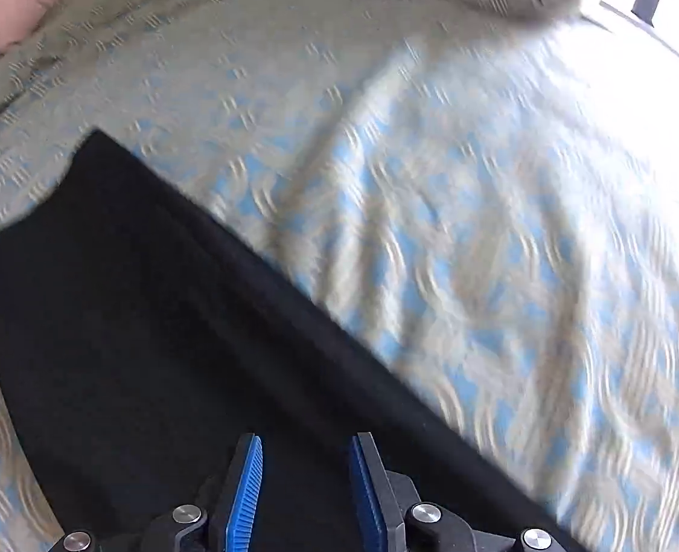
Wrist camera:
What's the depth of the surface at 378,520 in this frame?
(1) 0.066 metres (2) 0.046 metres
(1)
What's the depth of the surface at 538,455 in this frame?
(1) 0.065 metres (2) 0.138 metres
(2)
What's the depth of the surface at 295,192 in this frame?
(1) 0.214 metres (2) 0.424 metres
(1)
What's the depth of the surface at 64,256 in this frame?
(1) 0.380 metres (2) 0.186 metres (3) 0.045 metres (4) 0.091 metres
(2)
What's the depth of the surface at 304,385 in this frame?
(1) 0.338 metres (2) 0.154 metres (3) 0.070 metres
(2)
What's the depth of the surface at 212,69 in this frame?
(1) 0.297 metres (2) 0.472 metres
(1)
